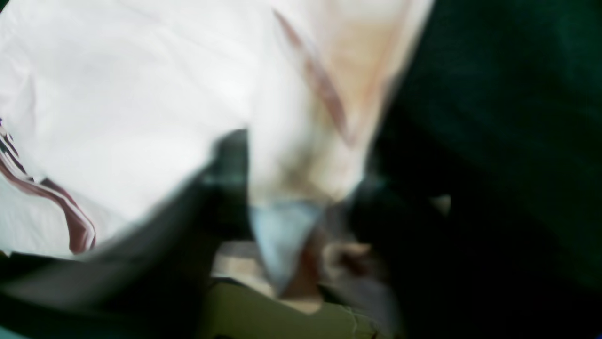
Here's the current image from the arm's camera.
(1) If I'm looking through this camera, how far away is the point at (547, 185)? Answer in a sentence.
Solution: It's about 89 millimeters away.
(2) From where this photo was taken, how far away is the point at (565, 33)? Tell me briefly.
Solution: Depth: 79 millimeters.
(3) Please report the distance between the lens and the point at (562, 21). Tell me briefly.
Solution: Roughly 78 millimeters from the viewpoint.
